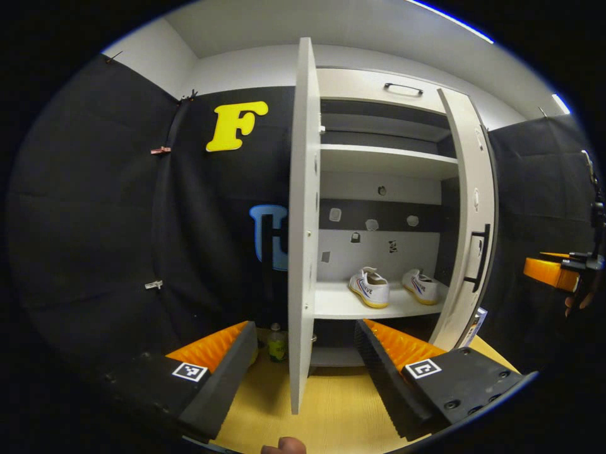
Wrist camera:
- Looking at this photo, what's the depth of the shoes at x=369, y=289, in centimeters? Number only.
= 50
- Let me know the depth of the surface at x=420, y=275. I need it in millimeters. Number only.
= 554
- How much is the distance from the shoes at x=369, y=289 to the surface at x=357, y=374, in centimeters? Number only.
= 38
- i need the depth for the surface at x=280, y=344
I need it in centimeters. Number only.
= 60
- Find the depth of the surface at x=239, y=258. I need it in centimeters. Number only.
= 87
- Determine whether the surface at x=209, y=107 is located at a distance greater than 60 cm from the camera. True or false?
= true
